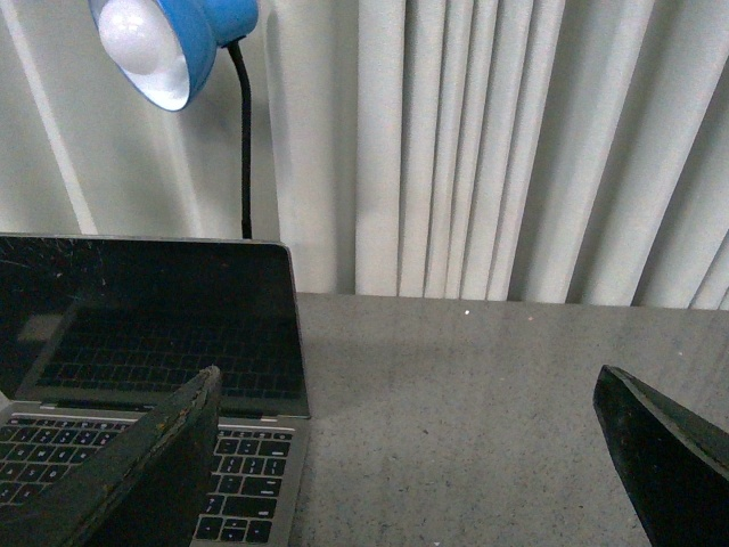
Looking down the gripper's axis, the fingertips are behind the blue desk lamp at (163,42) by 324 mm.
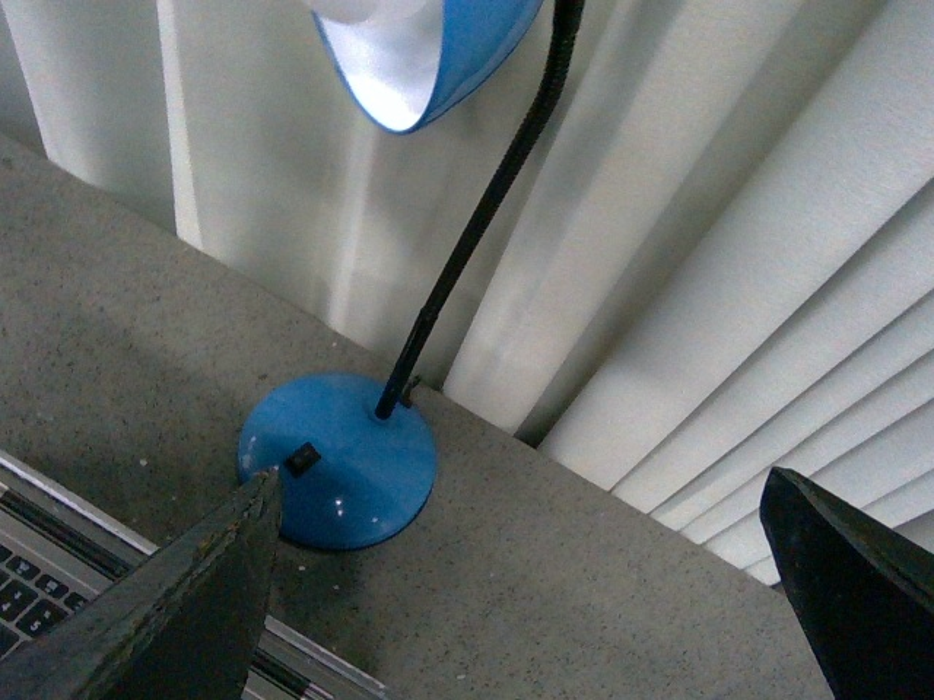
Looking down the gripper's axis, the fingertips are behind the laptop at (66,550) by 149 mm.
